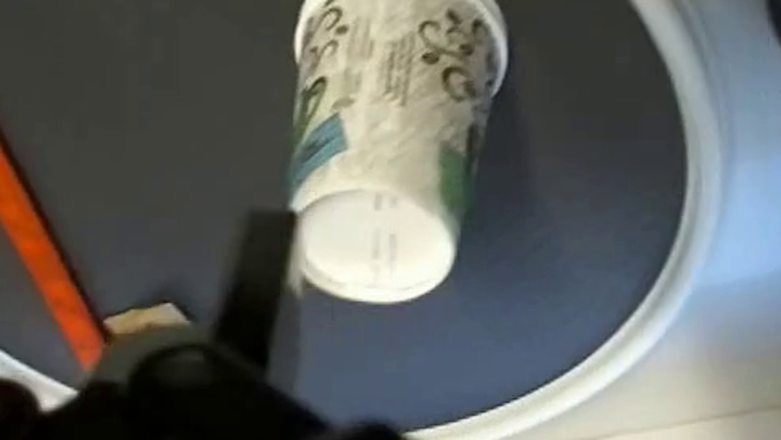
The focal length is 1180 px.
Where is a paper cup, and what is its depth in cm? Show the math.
Location: (401, 24)
Opposite edges: (293, 124), (483, 131)
Size in the image = sqrt((483 - 293)^2 + (131 - 124)^2) = 190 px
Real size: about 7.2 cm
Depth = focal length * real size / size in the image = 1180 * 7.2 / 190 = 44.7 cm
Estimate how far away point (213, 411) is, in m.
0.109
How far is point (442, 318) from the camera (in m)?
0.633
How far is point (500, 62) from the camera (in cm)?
49.4
